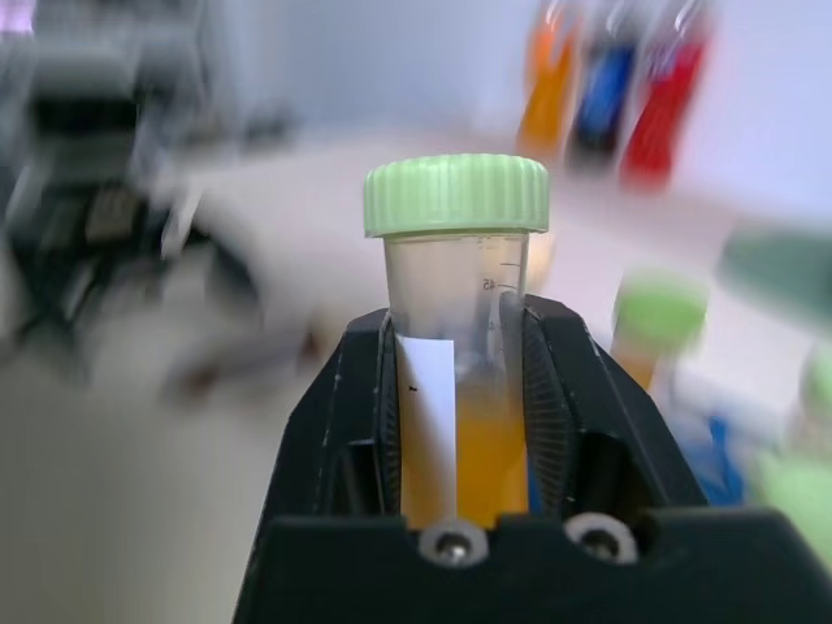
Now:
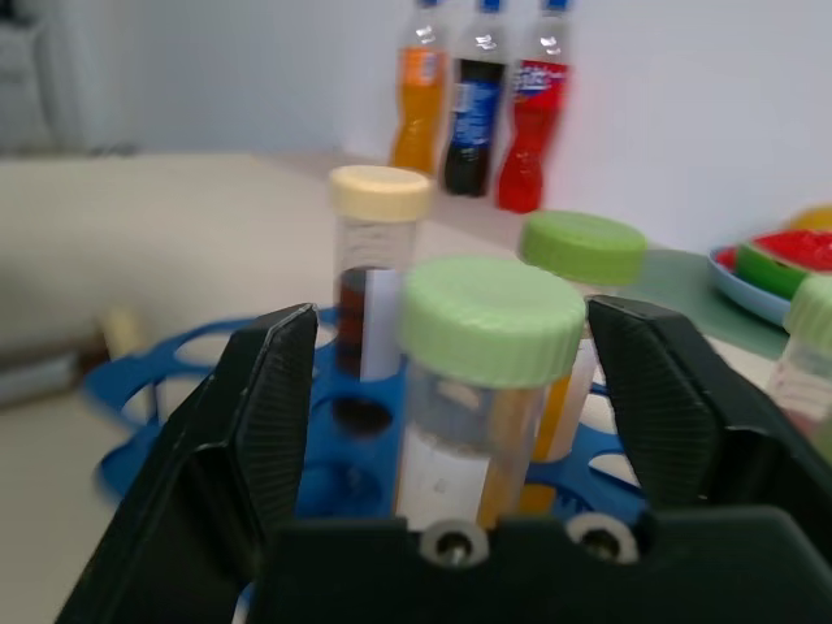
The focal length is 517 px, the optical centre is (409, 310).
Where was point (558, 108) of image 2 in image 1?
[690, 86]
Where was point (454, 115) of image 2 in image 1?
[582, 96]
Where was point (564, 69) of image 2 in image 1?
[698, 48]
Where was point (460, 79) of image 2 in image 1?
[588, 63]
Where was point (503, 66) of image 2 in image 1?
[633, 49]
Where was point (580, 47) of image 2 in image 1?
[719, 20]
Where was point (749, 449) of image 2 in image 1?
on the gripper
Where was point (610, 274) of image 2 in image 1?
[671, 347]
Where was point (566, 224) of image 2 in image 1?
[643, 308]
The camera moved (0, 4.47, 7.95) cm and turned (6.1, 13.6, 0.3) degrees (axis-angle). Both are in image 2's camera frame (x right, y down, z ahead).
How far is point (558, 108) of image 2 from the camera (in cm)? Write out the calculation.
In image 1: (690, 86)
Lens distortion: small
Corrected for the turn = (690, 86) rotated by (-6.1, -13.6, -0.3) degrees = (539, 164)
Disparity in y = 164 - 108 = 56 px
Pixels from centre = 164 - 310 = -146 px
Depth = (focal length · move down - pixels from centre · move ahead) / disparity = (517 · 4.47 - (-146) · 7.95) / 56 = (2310.99 - (-1160.7)) / 56 = 3471.69 / 56 = 62.0 cm
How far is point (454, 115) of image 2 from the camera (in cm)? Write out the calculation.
In image 1: (582, 96)
Lens distortion: small
Corrected for the turn = (582, 96) rotated by (-6.1, -13.6, -0.3) degrees = (449, 166)
Disparity in y = 166 - 115 = 51 px
Pixels from centre = 166 - 310 = -144 px
Depth = (focal length · move down - pixels from centre · move ahead) / disparity = (517 · 4.47 - (-144) · 7.95) / 51 = (2310.99 - (-1144.8)) / 51 = 3455.79 / 51 = 67.8 cm
